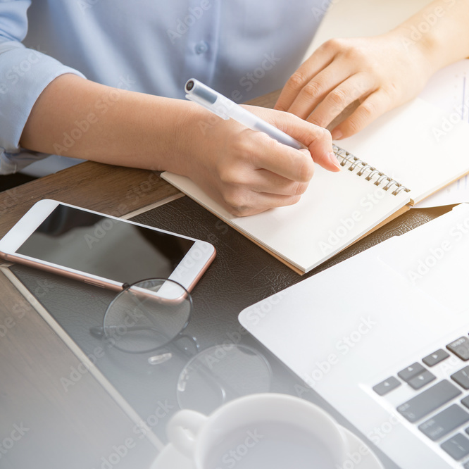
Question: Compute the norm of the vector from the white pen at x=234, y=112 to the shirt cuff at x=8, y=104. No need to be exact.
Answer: Roughly 19 centimeters.

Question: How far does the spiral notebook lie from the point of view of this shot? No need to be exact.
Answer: Roughly 55 centimeters.

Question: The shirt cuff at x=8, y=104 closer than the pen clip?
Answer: No.

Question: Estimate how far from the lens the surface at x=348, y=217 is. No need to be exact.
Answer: Roughly 53 centimeters.

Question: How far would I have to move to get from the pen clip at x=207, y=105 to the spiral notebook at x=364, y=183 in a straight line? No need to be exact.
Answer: Roughly 14 centimeters.

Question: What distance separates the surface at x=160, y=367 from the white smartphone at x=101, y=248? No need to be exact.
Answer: Roughly 11 centimeters.

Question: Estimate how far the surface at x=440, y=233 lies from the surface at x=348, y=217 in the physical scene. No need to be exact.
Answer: Roughly 7 centimeters.

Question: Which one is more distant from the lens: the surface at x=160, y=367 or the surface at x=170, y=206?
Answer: The surface at x=170, y=206.

